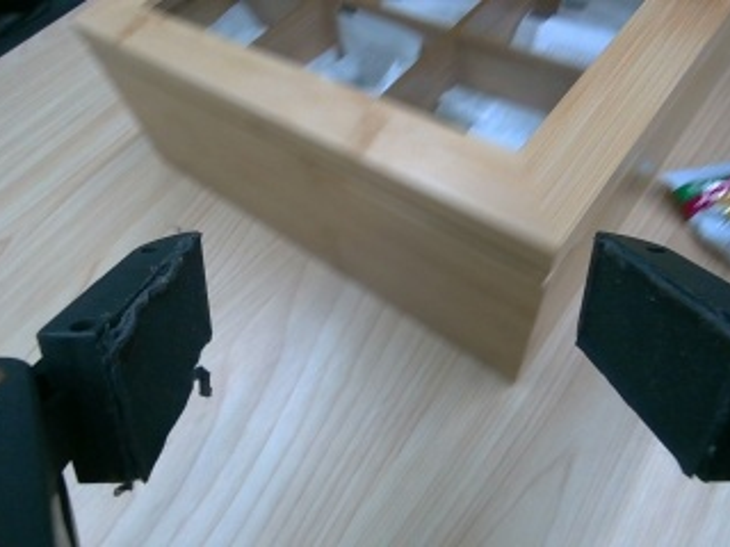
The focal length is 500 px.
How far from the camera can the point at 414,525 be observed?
168mm

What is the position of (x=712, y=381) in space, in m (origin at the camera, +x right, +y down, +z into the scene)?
(0.049, 0.015, 0.069)

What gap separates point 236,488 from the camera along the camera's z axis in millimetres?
183

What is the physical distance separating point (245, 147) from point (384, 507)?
143 mm

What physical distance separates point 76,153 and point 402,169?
25.4 centimetres

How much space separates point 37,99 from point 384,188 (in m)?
0.321

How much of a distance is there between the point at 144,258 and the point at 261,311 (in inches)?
5.40

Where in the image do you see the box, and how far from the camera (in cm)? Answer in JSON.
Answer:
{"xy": [357, 172], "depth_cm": 15.1}

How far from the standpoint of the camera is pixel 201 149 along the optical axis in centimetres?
22.6

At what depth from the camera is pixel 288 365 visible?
0.678 ft

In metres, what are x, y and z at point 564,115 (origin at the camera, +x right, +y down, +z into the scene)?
(0.057, -0.045, 0.140)

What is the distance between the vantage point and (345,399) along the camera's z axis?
19.5 centimetres

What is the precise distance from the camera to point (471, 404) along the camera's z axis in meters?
0.187

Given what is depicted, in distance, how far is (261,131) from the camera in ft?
0.569

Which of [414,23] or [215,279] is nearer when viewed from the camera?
[414,23]

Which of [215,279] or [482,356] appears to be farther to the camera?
[215,279]

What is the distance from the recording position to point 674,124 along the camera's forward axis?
189 mm

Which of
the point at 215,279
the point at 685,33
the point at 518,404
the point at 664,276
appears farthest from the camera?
the point at 215,279
